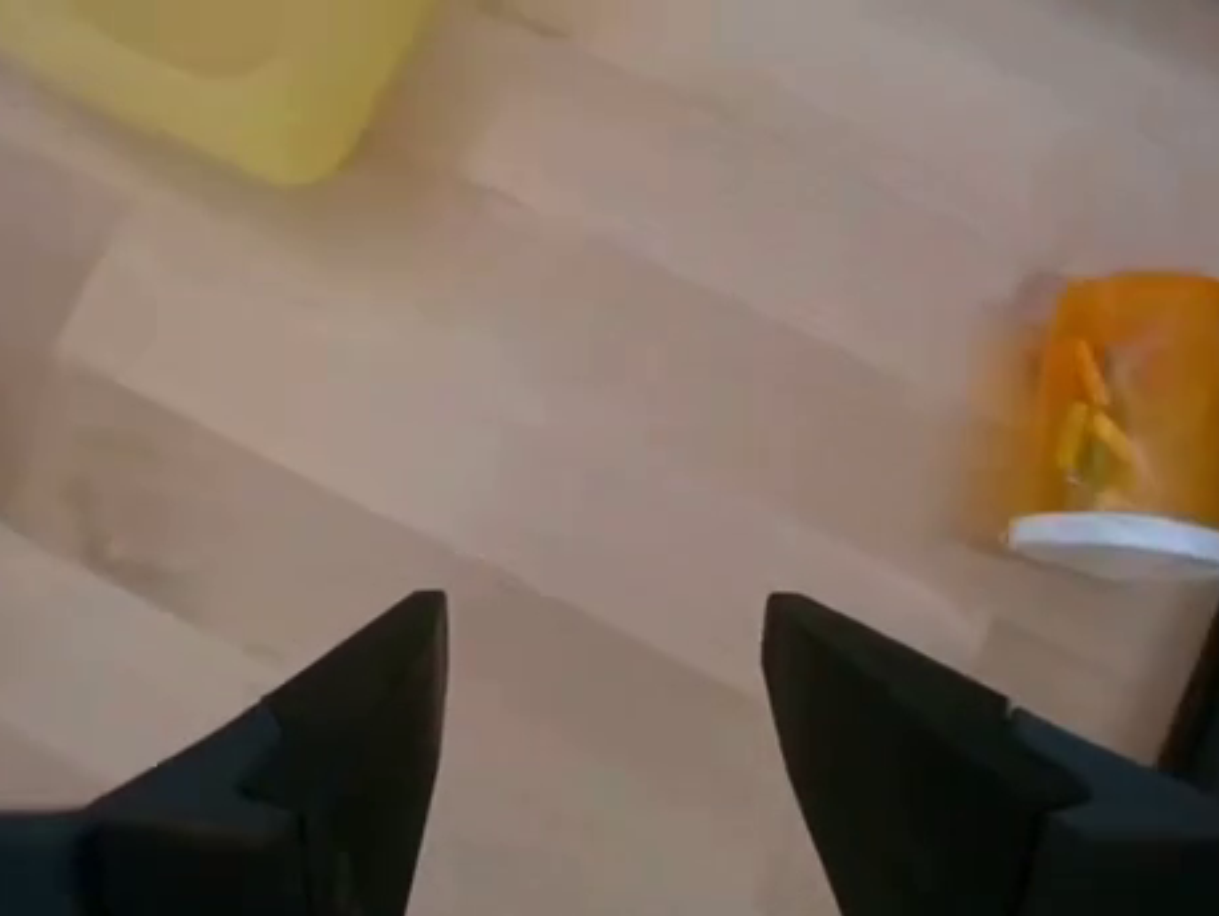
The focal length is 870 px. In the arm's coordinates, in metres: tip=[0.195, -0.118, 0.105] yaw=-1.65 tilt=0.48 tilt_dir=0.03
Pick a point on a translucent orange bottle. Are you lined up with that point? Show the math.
Translucent orange bottle: at (1129, 496)
Where the gripper would land: (603, 605)
Offset right in the picture ≈ 0.122 m
Offset up in the picture ≈ 0.027 m
Picture right, in the arm's axes = (cos(yaw), sin(yaw)) = (cos(-1.65), sin(-1.65)) = (-0.079, -0.997)
Picture up, in the arm's axes = (-sin(yaw), cos(yaw)) = (0.997, -0.079)
Move = offset right × picture right + offset up × picture up = 0.122 × (-0.079, -0.997) + 0.027 × (0.997, -0.079) = (0.017, -0.124) m
New position = tip + move = (0.195, -0.118) + (0.017, -0.124) = (0.212, -0.242) m
Distance to move = √(0.017² + (-0.124)²) = 0.125 m
Lined up (within 0.02 m)? 0.125 ≥ 0.02, so no
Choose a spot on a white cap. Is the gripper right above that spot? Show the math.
White cap: at (1121, 547)
Where the gripper would land: (603, 605)
Offset right in the picture ≈ 0.118 m
Offset up in the picture ≈ 0.014 m
Picture right, in the arm's axes = (cos(yaw), sin(yaw)) = (cos(-1.65), sin(-1.65)) = (-0.079, -0.997)
Picture up, in the arm's axes = (-sin(yaw), cos(yaw)) = (0.997, -0.079)
Move = offset right × picture right + offset up × picture up = 0.118 × (-0.079, -0.997) + 0.014 × (0.997, -0.079) = (0.005, -0.119) m
New position = tip + move = (0.195, -0.118) + (0.005, -0.119) = (0.200, -0.237) m
Distance to move = √(0.005² + (-0.119)²) = 0.119 m
Lined up (within 0.02 m)? 0.119 ≥ 0.02, so no
